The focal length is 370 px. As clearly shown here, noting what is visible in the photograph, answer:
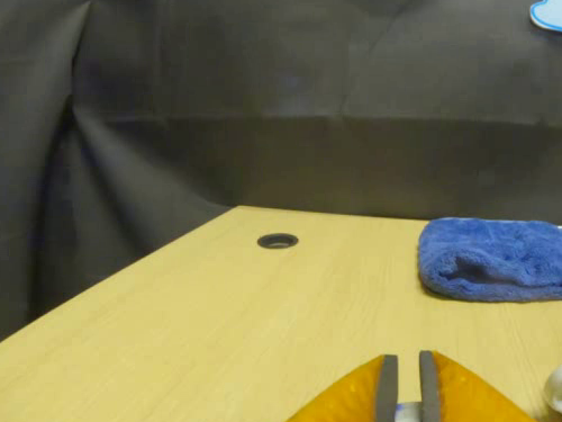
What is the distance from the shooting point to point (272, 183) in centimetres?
66.6

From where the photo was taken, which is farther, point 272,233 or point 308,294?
point 272,233

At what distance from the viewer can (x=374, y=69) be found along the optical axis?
53.3 centimetres

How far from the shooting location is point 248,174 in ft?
2.205

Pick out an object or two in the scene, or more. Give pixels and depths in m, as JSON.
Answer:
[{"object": "wooden table", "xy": [225, 329], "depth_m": 0.325}, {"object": "folded blue towel", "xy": [540, 256], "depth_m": 0.326}]

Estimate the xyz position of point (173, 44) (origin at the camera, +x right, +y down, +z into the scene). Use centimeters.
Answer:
(-23.0, -34.0, 59.7)

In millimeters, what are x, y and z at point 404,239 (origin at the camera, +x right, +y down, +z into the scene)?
(183, 49, 513)

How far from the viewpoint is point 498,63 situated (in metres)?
0.458

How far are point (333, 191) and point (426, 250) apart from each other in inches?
9.81

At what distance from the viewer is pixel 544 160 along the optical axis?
0.471 meters

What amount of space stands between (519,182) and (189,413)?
1.936 feet

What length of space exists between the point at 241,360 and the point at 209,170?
47.9 cm

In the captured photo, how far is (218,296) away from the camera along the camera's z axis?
1.276 ft

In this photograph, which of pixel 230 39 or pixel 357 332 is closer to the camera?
pixel 357 332

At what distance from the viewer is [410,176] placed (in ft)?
1.861

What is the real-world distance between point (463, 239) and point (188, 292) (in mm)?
347

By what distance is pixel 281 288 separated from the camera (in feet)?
1.308

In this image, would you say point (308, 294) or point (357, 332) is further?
point (308, 294)
